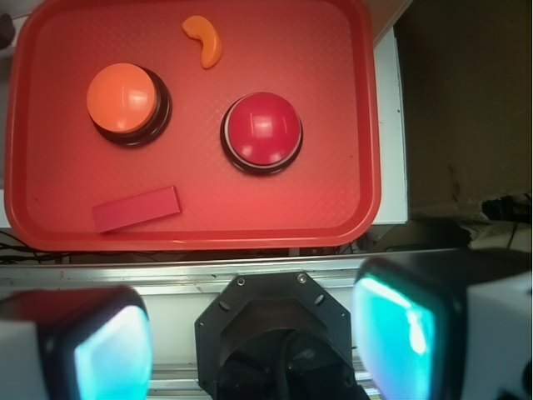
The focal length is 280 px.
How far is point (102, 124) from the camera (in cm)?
26.0
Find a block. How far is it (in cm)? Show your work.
Pixel: (135, 209)
Edges: (94, 220), (177, 199)
Apparent size = √((177 - 94)² + (220 - 199)²) = 86 px
Actual size ≈ 9.0 cm
Distance = focal length × actual size / apparent size = 280 × 9.0 / 86 = 29.3 cm
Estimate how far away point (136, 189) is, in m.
0.288
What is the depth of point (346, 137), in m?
0.295
